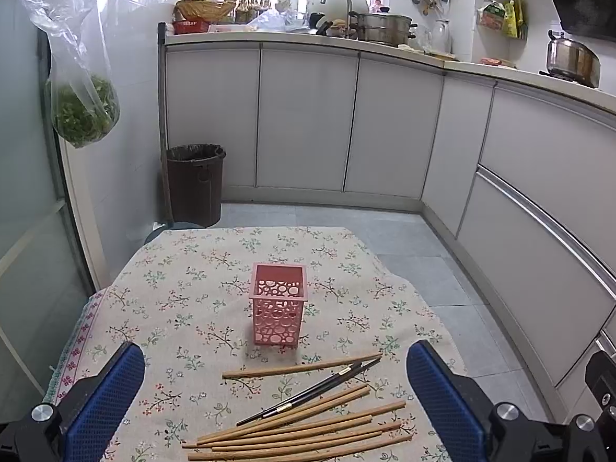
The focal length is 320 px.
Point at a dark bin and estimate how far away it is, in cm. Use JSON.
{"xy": [194, 166], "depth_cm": 112.2}
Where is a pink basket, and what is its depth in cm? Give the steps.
Position in the image: (281, 318)
Opposite edges: (276, 344), (279, 264)
Size in pixels = √((279 − 276)² + (344 − 264)²) = 80 px
Physical size ≈ 12.2 cm
Depth = focal length × physical size / size in pixels = 320 × 12.2 / 80 = 48.8 cm
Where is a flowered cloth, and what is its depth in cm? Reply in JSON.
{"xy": [179, 301], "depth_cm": 54.6}
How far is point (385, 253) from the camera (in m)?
1.21
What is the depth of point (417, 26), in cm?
120.7
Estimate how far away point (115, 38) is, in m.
0.69
